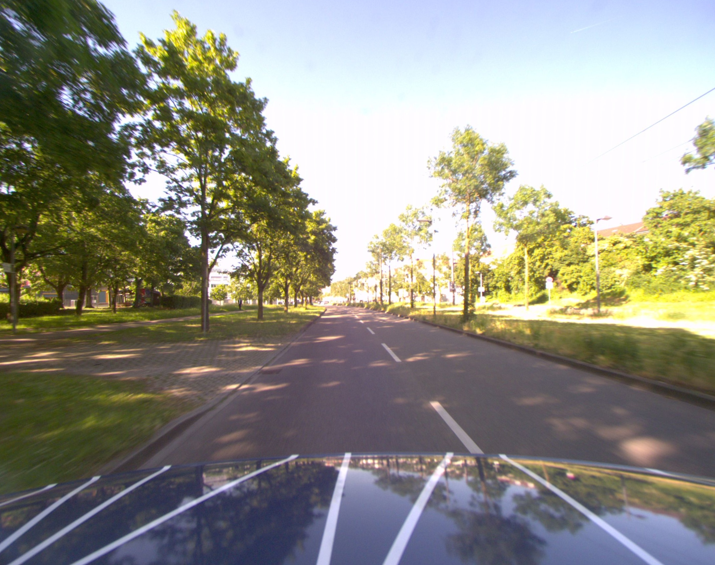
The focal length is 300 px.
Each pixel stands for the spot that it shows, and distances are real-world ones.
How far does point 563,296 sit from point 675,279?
12032 millimetres

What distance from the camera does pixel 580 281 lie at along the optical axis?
1419 inches

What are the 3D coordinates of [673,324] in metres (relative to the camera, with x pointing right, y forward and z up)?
(12.94, 12.73, -1.76)

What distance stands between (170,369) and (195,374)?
3.15 ft

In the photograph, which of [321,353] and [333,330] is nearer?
[321,353]

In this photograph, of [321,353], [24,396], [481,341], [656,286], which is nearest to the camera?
[24,396]

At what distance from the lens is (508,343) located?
911cm

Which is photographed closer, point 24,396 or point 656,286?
point 24,396

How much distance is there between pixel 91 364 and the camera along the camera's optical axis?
7.42 metres

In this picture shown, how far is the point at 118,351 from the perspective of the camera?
9.15 m

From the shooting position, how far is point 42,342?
33.6ft

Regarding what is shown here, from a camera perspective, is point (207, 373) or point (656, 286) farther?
point (656, 286)

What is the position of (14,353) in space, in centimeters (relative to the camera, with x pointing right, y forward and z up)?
(-1037, 862, -215)

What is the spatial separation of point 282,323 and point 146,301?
135 ft

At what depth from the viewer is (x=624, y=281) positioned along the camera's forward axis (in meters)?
30.8

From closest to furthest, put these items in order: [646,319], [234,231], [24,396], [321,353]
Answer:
[24,396] → [321,353] → [234,231] → [646,319]

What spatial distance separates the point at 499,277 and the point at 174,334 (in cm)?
5569

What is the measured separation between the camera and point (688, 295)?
24.2m

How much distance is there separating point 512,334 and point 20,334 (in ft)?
61.7

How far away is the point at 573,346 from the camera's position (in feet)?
22.9

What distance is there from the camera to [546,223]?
74.6 feet

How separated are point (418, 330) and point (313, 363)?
7.98 m

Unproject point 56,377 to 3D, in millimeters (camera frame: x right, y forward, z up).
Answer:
(-6735, 6370, -2120)
